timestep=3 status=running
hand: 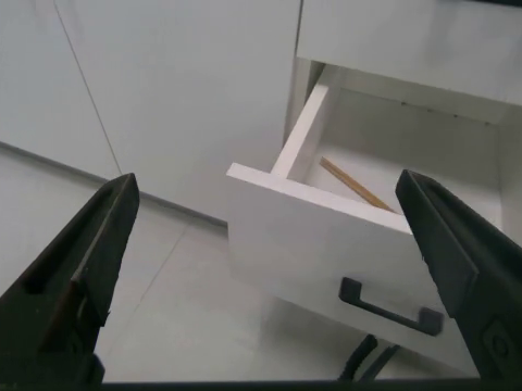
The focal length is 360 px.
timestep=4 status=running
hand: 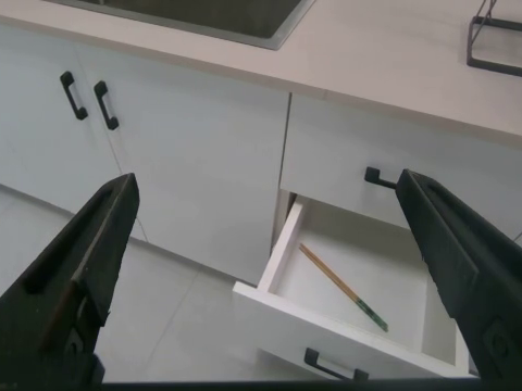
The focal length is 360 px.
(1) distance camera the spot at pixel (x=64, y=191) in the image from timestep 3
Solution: ~86.6 cm
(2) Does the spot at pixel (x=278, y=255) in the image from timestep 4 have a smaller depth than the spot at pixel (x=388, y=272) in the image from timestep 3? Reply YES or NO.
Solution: NO
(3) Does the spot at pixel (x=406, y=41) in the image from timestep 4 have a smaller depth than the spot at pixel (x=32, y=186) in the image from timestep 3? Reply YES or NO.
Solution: YES
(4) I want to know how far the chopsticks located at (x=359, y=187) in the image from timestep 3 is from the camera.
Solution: ~52.1 cm
